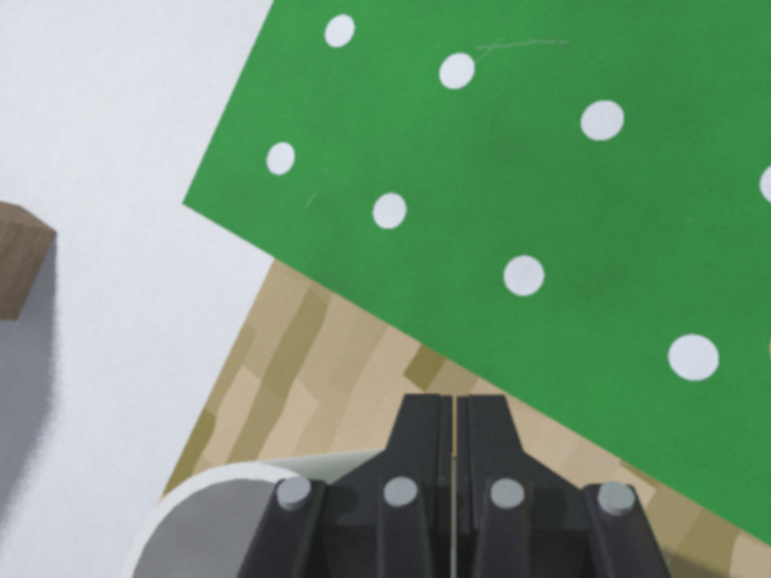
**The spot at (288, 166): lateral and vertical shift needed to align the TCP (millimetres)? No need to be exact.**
68 millimetres left and 11 millimetres up

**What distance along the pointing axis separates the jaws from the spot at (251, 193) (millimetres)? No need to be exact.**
132 millimetres

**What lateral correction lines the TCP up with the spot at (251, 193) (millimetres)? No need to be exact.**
85 millimetres left

